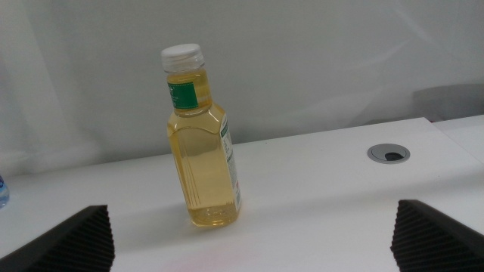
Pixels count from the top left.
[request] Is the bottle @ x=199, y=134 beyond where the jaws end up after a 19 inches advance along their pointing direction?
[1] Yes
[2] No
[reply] 2
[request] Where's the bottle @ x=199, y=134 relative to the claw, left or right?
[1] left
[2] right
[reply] 1
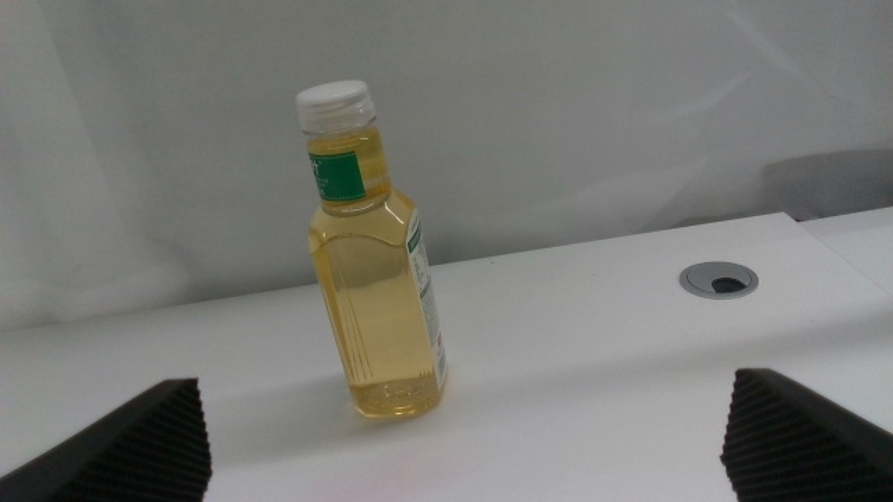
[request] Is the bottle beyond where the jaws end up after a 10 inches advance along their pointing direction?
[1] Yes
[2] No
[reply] 2
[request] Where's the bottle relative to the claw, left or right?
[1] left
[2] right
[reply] 1
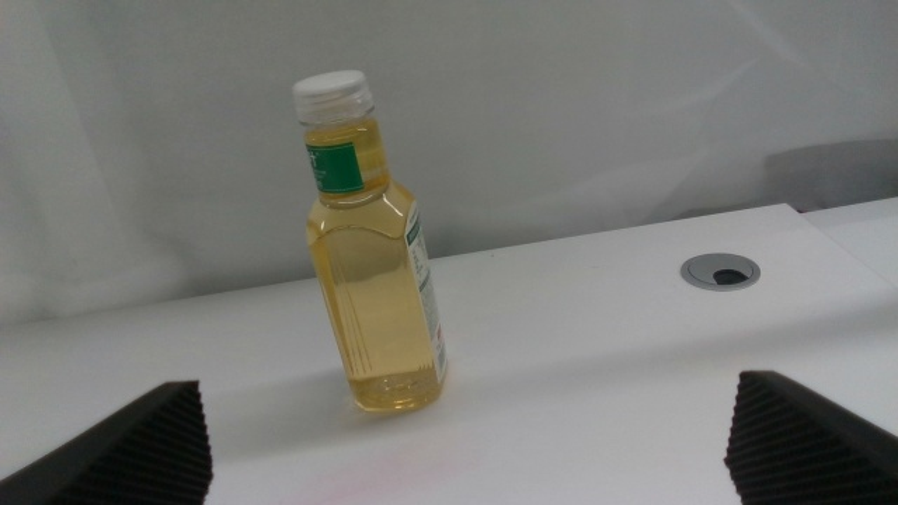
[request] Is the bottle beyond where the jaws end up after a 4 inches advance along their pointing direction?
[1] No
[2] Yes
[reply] 2
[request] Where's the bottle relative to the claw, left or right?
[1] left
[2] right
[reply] 1
